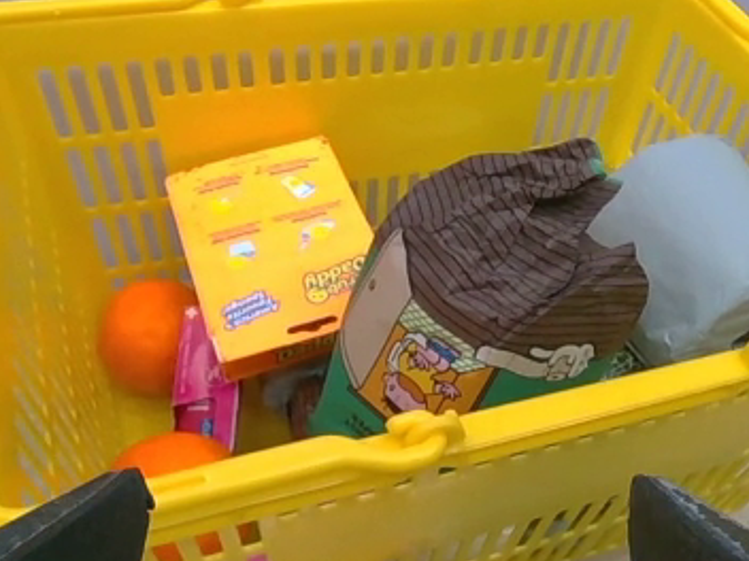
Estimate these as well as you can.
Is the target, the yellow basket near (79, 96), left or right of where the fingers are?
left
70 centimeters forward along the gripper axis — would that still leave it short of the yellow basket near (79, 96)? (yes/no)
no
